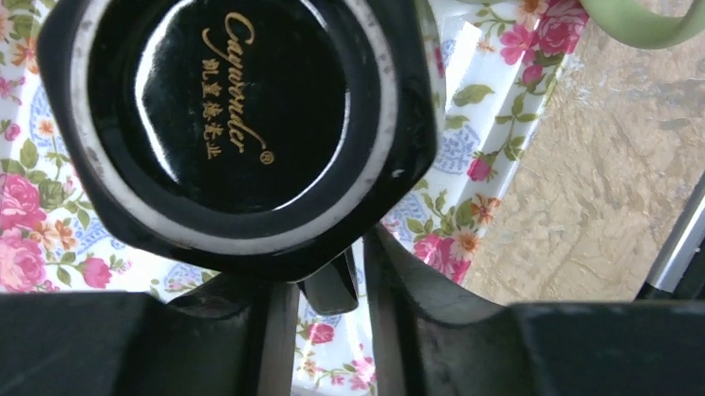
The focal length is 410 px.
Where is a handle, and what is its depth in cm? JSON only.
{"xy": [646, 30], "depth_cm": 13.0}
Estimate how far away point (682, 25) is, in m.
0.112
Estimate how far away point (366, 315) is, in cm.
19.3
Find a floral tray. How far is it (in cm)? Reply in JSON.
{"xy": [29, 241], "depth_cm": 18.4}
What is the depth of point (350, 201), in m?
0.072
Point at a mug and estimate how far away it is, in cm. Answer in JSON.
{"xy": [243, 81], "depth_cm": 6.9}
